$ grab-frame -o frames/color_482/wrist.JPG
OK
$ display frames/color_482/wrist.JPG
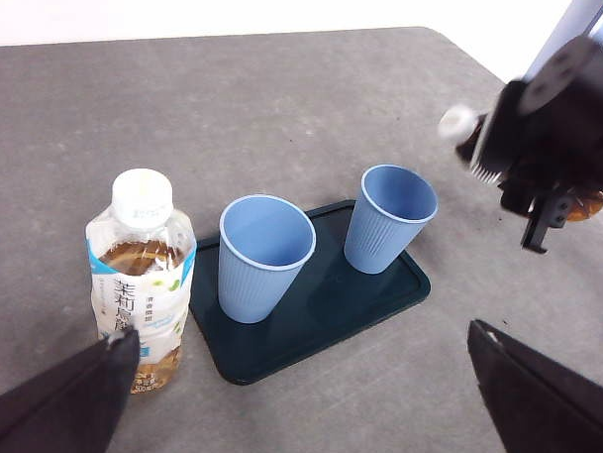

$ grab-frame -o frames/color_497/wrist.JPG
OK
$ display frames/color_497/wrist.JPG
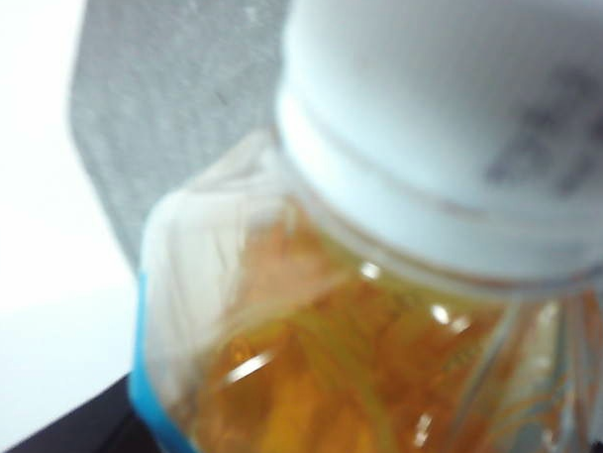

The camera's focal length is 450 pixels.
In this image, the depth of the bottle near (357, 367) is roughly 157 mm.
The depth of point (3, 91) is 579 mm.
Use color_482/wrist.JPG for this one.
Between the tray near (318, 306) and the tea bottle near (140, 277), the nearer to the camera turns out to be the tea bottle.
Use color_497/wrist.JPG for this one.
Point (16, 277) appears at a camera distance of 719 mm.
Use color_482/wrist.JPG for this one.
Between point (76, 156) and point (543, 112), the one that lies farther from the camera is point (76, 156).
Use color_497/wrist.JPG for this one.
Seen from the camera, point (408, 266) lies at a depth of 264 mm.
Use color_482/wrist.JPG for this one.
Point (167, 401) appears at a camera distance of 382 mm.
